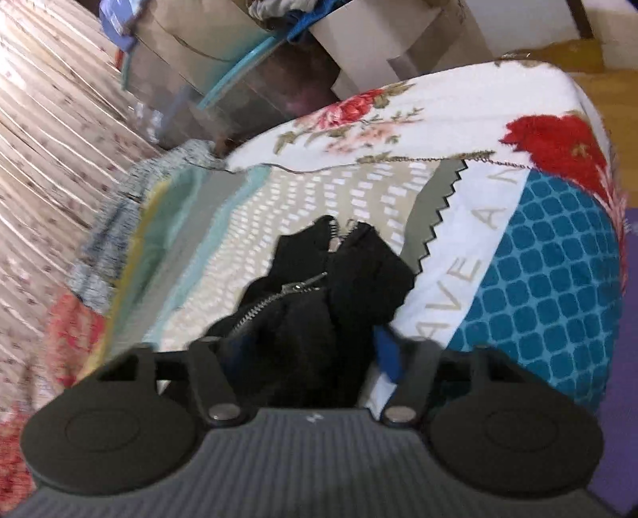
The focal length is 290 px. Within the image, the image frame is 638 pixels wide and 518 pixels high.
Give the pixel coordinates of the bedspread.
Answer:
(471,255)

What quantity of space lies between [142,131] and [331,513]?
1505mm

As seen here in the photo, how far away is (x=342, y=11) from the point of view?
30.3 cm

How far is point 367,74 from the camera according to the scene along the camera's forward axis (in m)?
0.398

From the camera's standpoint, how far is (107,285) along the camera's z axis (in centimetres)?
62.6

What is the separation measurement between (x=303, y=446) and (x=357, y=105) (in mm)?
360

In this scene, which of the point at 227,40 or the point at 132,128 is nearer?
the point at 227,40

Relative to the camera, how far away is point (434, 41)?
1.122 feet

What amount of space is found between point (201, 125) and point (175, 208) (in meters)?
0.340

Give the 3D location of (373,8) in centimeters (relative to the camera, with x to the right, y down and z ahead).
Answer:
(8.2, -32.4, 28.3)

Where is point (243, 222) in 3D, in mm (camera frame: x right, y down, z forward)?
(-77, -40, 334)

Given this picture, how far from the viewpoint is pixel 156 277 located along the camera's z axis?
1.706ft

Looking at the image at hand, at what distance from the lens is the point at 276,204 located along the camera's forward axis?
30.3cm

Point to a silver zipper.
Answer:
[278,295]

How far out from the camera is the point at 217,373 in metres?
0.071

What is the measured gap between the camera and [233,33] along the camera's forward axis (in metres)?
0.437

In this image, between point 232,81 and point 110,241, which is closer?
point 232,81

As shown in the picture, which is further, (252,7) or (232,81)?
(232,81)

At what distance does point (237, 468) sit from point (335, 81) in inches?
23.13
